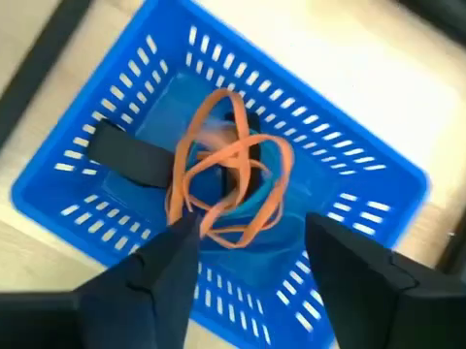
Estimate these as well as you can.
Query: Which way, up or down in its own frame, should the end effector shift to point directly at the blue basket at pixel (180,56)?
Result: Move the gripper up.
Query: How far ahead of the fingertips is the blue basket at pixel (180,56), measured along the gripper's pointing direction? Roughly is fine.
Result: 9 centimeters in the pointing direction.
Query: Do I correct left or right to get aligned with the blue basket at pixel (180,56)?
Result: From what I can see, left.
